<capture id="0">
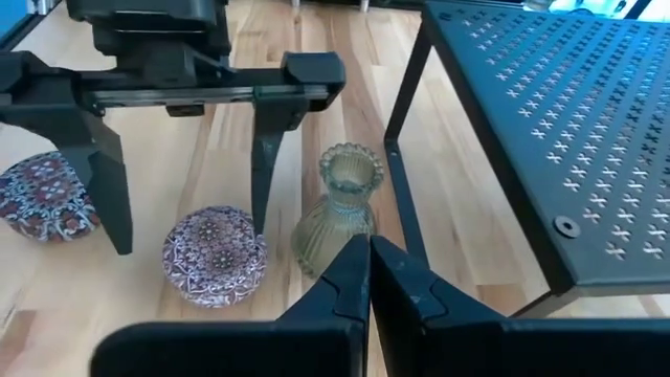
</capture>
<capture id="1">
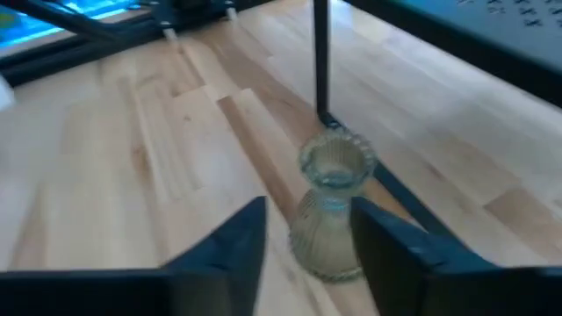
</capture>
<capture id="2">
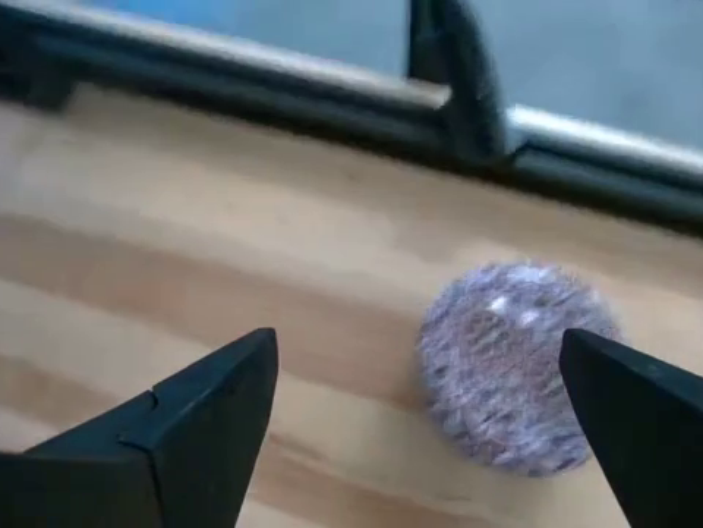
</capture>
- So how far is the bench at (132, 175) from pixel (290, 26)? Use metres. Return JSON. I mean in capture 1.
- {"result_m": 0.314}
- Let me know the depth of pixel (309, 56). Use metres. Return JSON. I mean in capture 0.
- {"result_m": 0.196}
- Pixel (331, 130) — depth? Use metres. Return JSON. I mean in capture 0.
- {"result_m": 0.348}
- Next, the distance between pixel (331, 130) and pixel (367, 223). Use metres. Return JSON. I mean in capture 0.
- {"result_m": 0.146}
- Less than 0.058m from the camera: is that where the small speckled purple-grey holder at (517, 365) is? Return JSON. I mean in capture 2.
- {"result": false}
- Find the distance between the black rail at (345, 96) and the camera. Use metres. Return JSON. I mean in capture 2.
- {"result_m": 0.204}
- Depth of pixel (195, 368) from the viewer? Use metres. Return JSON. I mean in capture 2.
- {"result_m": 0.084}
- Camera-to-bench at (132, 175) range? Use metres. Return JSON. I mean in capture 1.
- {"result_m": 0.274}
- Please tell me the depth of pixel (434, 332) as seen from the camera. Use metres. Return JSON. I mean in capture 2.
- {"result_m": 0.143}
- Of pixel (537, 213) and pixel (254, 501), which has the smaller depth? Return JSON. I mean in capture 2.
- {"result": "pixel (254, 501)"}
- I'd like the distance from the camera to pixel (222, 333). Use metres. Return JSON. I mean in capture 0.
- {"result_m": 0.034}
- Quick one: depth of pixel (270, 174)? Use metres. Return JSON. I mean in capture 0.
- {"result_m": 0.199}
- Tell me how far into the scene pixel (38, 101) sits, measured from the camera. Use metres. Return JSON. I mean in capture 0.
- {"result_m": 0.151}
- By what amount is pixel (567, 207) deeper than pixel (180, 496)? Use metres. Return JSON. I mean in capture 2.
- {"result_m": 0.125}
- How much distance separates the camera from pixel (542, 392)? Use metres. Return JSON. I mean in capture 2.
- {"result_m": 0.133}
